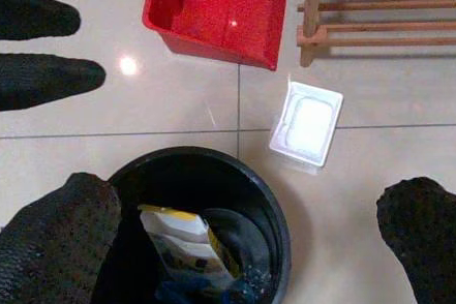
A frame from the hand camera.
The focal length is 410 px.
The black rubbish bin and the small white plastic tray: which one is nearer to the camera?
the black rubbish bin
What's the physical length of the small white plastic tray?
14.3 cm
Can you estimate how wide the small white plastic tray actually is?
9.9 cm
